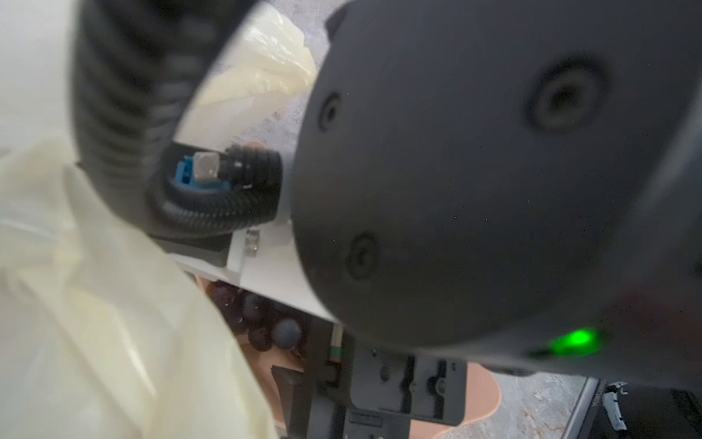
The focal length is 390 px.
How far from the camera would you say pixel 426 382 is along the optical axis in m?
0.161

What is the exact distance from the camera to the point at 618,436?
42.4 centimetres

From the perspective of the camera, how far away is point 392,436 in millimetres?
170

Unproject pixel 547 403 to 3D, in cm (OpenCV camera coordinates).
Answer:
(18.5, 16.8, 41.9)

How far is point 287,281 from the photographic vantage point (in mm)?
121

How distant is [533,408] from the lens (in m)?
0.406

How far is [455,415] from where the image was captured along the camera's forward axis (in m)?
0.164

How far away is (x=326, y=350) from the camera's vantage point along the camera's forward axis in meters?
0.155

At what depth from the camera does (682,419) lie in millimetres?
404

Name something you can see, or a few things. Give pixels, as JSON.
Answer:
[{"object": "ribbed black cable", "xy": [114, 55]}]

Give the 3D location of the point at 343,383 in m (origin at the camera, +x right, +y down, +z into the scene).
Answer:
(-0.004, 0.057, 0.146)

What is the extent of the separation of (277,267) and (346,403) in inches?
2.31
